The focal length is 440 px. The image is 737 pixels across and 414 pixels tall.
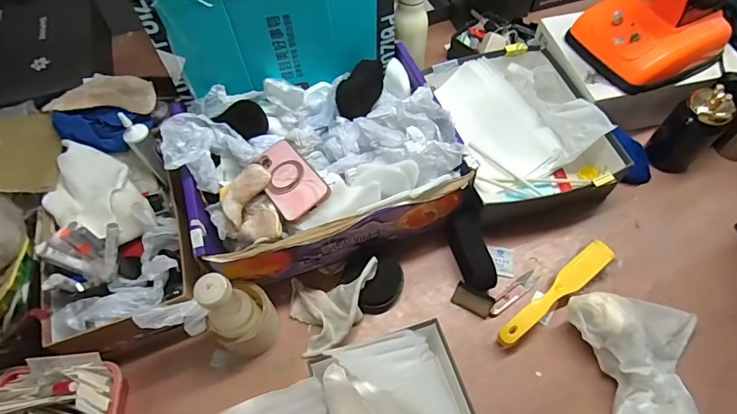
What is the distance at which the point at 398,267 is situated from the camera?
68.2 centimetres

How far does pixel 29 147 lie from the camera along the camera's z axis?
0.71 metres

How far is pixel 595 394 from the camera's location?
594mm

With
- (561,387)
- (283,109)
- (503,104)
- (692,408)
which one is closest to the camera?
(692,408)

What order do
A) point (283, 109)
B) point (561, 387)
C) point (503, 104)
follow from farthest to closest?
point (503, 104) → point (283, 109) → point (561, 387)

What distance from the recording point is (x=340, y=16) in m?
0.66

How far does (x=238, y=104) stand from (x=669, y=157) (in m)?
0.74

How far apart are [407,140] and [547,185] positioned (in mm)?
298

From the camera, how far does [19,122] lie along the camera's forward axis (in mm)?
697

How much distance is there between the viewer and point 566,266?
68.8 centimetres

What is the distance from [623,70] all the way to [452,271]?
1.451ft

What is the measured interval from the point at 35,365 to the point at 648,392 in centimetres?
78.1

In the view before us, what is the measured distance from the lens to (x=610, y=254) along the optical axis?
25.98 inches

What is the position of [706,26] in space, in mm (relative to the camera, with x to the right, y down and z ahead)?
(550, -294, 716)

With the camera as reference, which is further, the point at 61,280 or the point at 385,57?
the point at 385,57

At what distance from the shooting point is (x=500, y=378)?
0.62 meters

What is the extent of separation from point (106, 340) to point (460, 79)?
0.72 metres

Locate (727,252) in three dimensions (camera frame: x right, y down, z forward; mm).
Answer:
(597, 76, 732)

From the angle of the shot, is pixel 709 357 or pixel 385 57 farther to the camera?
pixel 385 57

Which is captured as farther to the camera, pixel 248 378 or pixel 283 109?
pixel 283 109

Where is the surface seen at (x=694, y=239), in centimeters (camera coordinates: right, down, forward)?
(54.4, 5.4, 73.5)

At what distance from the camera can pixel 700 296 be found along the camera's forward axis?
0.66 meters

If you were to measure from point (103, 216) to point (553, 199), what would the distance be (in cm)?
73.7
